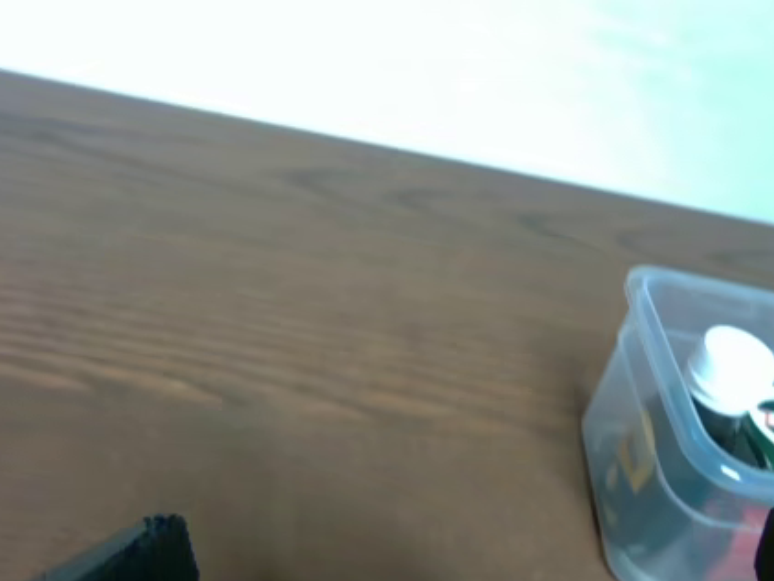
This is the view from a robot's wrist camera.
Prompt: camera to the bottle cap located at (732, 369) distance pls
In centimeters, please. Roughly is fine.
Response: 22 cm

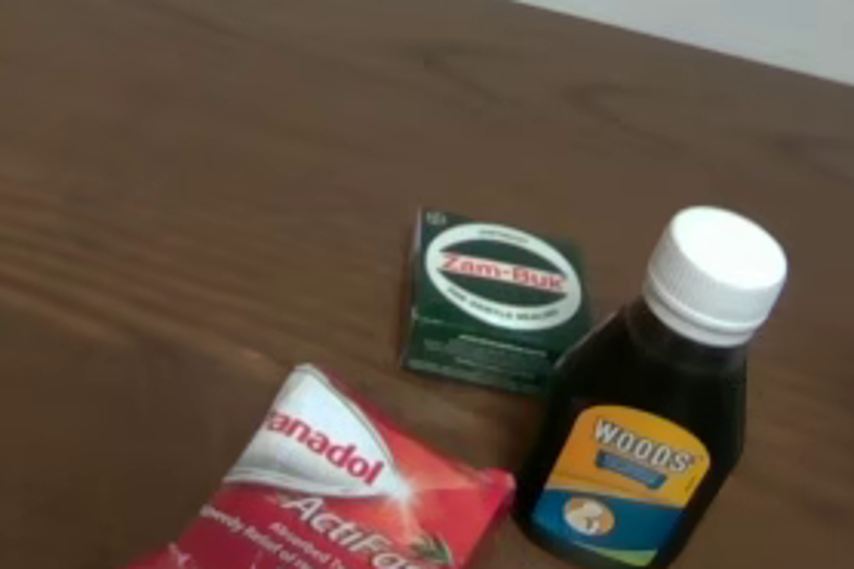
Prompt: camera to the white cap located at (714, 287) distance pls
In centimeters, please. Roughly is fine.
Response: 23 cm

